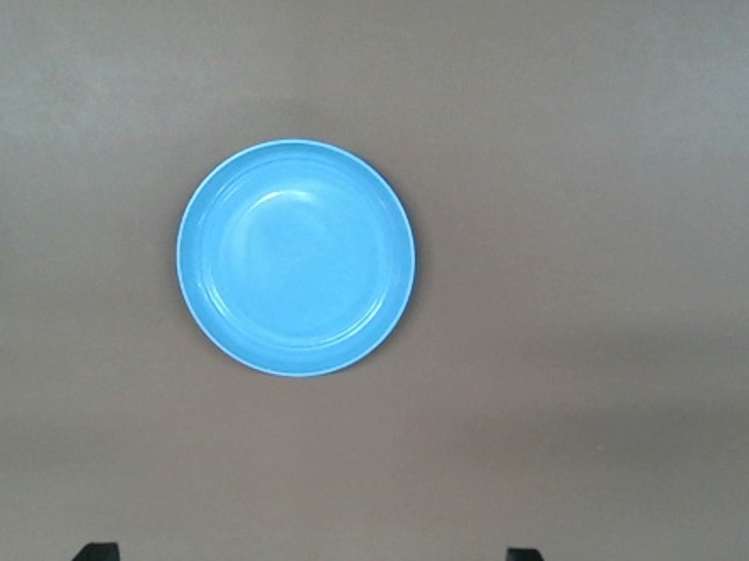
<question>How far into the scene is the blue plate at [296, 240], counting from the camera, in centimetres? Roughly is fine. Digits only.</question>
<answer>56</answer>
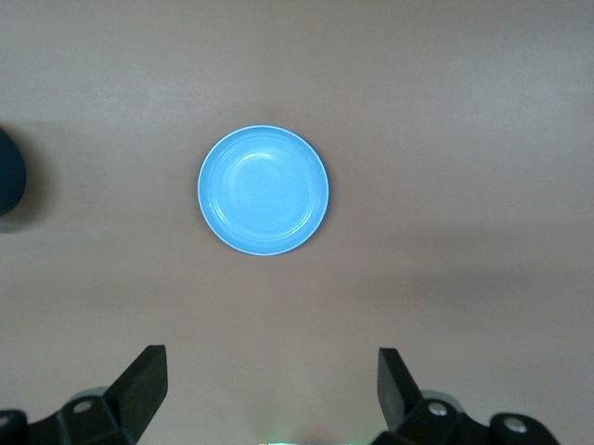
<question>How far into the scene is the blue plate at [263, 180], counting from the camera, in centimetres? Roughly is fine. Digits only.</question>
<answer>56</answer>
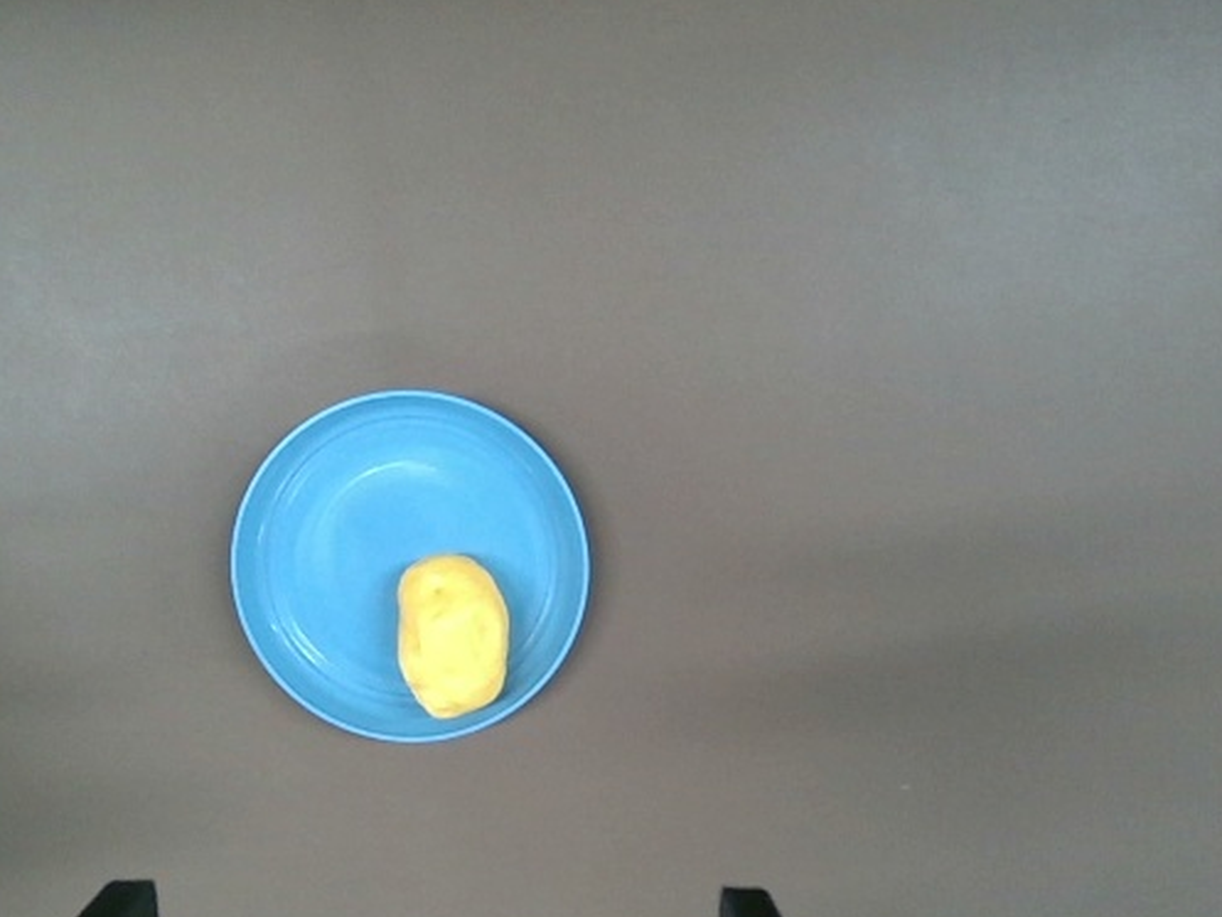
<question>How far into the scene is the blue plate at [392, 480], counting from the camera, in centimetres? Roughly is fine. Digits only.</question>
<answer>54</answer>
